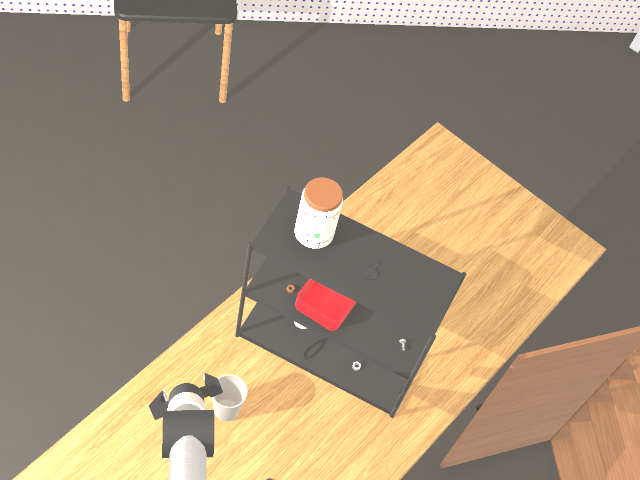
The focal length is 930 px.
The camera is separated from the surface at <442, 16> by 4.1 meters.
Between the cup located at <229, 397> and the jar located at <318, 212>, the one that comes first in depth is the jar.
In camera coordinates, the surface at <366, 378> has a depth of 2.3 meters.
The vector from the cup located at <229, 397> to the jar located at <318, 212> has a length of 0.6 meters.
